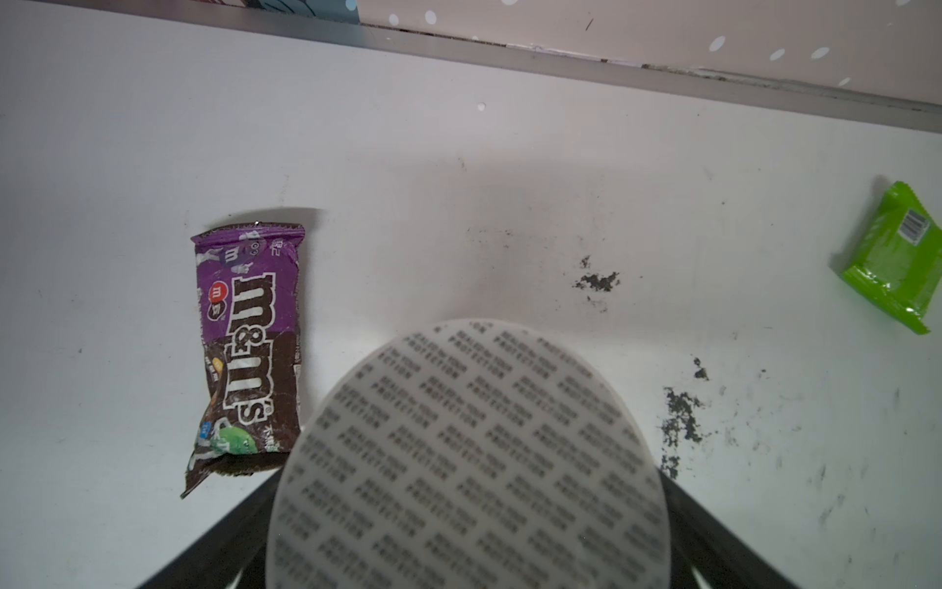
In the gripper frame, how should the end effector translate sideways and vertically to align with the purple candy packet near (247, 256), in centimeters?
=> In the gripper's own frame, pointing the fingers straight at the purple candy packet near (247, 256) calls for a shift of 12.2 centimeters left and 2.3 centimeters up.
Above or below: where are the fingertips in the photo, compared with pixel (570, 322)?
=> The fingertips appear below pixel (570, 322) in the photo.
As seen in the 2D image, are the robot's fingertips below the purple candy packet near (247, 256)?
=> Yes.
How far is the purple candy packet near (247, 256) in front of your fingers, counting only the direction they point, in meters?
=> 0.105 meters.
